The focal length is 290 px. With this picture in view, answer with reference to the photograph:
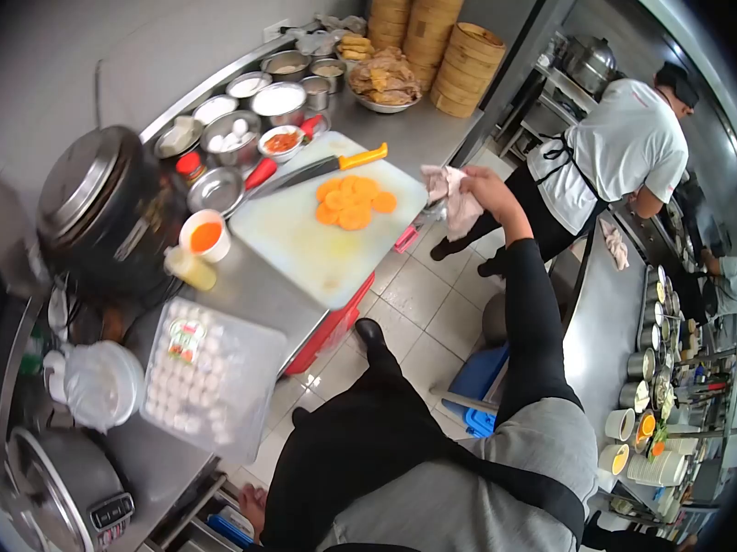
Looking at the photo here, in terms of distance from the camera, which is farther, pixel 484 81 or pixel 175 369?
pixel 484 81

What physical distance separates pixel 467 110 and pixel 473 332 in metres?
1.141

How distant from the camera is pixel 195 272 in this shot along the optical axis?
19.76 inches

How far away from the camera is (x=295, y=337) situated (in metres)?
0.601

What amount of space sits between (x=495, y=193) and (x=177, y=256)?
1.865 feet

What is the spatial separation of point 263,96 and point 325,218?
16.60 inches

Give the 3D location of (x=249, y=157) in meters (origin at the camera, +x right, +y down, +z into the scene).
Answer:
(-0.309, -0.317, 0.660)

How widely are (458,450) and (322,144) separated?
730 millimetres

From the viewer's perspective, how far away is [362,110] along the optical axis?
33.69 inches

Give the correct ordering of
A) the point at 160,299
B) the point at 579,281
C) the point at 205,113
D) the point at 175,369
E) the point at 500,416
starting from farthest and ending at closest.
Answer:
the point at 579,281 > the point at 205,113 > the point at 160,299 > the point at 175,369 > the point at 500,416

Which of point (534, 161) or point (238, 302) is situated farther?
point (534, 161)

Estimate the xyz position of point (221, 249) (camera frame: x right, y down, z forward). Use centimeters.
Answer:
(-32.6, -6.0, 57.1)

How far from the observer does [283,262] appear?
0.599 metres

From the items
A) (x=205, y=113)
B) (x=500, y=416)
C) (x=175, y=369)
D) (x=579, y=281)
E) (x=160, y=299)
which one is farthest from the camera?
(x=579, y=281)

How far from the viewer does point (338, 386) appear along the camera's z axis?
4.500 ft

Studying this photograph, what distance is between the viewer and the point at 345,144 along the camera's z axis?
701mm

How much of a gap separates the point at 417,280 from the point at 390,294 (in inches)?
6.73

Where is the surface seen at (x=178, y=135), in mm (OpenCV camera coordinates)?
(-493, -380, 561)

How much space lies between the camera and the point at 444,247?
1504 mm

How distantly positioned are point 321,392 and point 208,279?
39.37 inches

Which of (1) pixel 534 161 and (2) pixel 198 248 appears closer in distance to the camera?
(2) pixel 198 248

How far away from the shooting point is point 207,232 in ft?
1.927

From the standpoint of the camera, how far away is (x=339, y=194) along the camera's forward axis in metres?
0.646
